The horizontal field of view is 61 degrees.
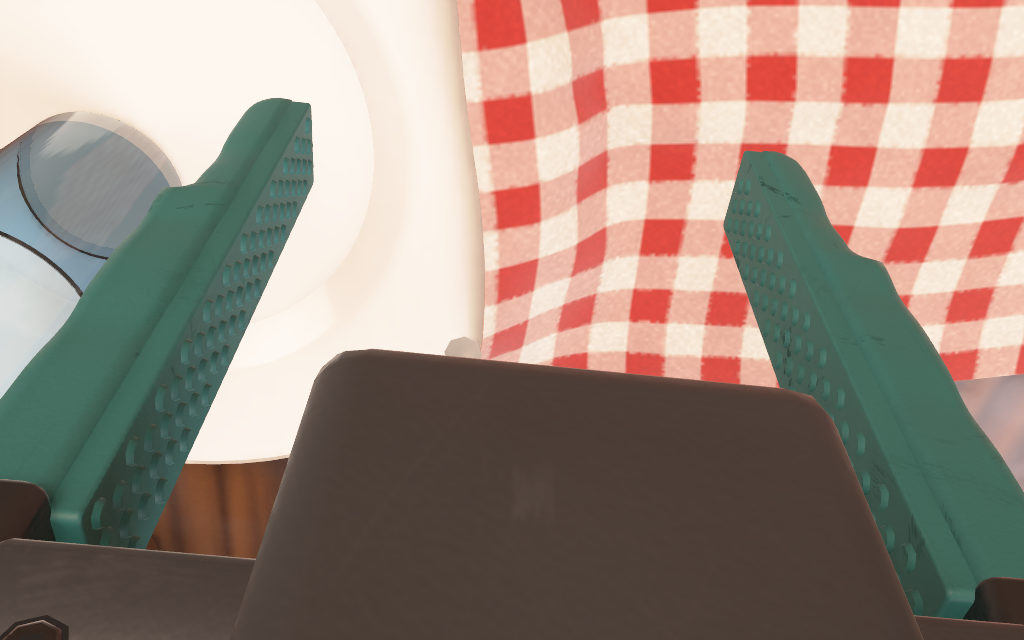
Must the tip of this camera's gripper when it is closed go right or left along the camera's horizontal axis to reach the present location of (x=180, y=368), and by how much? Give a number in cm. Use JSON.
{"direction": "left", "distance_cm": 4.2}

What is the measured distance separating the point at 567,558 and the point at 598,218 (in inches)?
9.61

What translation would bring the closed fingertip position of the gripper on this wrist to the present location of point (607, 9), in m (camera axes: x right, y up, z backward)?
(0.025, 0.058, -0.078)

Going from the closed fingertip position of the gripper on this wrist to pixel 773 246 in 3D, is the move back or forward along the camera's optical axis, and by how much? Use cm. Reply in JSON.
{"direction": "back", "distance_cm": 2.5}

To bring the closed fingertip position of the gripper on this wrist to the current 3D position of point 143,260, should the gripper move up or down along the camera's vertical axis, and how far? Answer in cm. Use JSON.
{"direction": "down", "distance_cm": 2.2}

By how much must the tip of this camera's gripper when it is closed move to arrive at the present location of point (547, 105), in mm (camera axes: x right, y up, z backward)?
(7, 31, -76)

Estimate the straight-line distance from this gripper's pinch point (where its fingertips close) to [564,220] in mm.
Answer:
102

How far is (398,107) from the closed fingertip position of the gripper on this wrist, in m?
0.10

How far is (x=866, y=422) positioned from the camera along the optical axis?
10.2 centimetres

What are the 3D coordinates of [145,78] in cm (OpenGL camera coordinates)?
(-11.0, 7.2, -25.8)

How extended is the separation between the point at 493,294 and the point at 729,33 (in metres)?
0.10

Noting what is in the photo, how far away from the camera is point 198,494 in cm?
37.2

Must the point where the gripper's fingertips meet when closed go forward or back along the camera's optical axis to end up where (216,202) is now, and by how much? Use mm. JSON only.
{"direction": "back", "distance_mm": 42}

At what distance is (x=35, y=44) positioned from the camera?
25.3cm

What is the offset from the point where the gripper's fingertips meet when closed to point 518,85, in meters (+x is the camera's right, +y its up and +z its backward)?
(-0.001, 0.034, -0.069)

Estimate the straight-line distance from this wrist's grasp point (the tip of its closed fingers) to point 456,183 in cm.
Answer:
9.9

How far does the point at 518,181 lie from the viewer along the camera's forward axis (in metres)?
0.25

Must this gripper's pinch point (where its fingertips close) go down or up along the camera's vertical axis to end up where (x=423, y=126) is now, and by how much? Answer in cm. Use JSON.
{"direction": "up", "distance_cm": 2.7}

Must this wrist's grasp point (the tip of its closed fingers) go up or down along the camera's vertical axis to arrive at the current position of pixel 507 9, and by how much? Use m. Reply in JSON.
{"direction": "up", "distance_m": 0.051}

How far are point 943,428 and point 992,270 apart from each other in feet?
0.73
